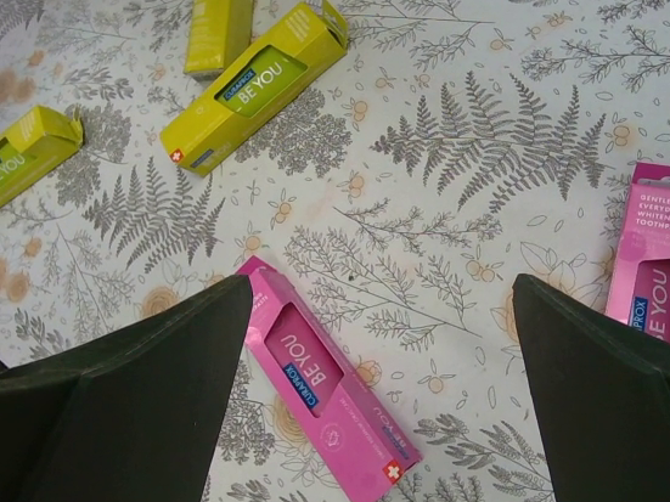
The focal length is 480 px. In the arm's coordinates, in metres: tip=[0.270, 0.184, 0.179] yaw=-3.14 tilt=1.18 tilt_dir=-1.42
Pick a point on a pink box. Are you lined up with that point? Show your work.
Pink box: pixel (658, 248)
Where the gripper would land, going straight down: (472, 324)
Error right in the image ≈ 0.103 m
Error up in the image ≈ 0.033 m
Image right, in the arm's axes = (cos(yaw), sin(yaw)) = (cos(-3.14), sin(-3.14)) = (-1.000, -0.002)
Image up, in the arm's axes = (-sin(yaw), cos(yaw)) = (0.002, -1.000)
Move = error right × image right + error up × image up = 0.103 × (-1.000, -0.002) + 0.033 × (0.002, -1.000) = (-0.103, -0.033) m
New position = tip + move = (0.270, 0.184) + (-0.103, -0.033) = (0.167, 0.151) m
Length of the move = √((-0.103)² + (-0.033)²) = 0.108 m
Lined up (within 0.02 m)? 0.108 ≥ 0.02, so no
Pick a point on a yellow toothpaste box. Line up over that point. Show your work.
Yellow toothpaste box: pixel (41, 139)
Where the gripper would land, going straight down: (472, 324)
Error right in the image ≈ -0.378 m
Error up in the image ≈ 0.170 m
Image right, in the arm's axes = (cos(yaw), sin(yaw)) = (cos(-3.14), sin(-3.14)) = (-1.000, -0.002)
Image up, in the arm's axes = (-sin(yaw), cos(yaw)) = (0.002, -1.000)
Move = error right × image right + error up × image up = -0.378 × (-1.000, -0.002) + 0.170 × (0.002, -1.000) = (0.378, -0.169) m
New position = tip + move = (0.270, 0.184) + (0.378, -0.169) = (0.648, 0.015) m
Length of the move = √(0.378² + (-0.169)²) = 0.414 m
Lined up before moving (within 0.02 m)? 0.414 ≥ 0.02, so no
